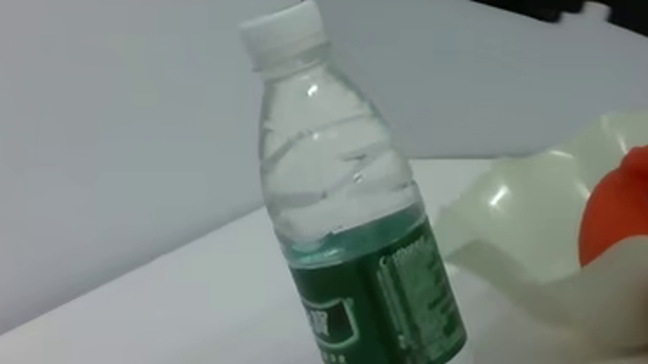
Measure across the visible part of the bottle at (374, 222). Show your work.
Physical span ≈ 5.9 cm
Edge pixels: (285, 254), (423, 205)
Span in pixels = sqrt((423 - 285)^2 + (254 - 205)^2) = 146 px
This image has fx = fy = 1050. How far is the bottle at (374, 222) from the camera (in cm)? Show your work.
Distance = focal length * physical span / span in pixels = 1050 * 5.9 / 146 = 42.4 cm
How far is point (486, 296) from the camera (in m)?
0.560
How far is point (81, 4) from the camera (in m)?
0.868
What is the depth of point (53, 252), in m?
0.860
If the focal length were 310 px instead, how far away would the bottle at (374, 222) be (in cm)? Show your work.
Distance = focal length * physical span / span in pixels = 310 * 5.9 / 146 = 12.5 cm
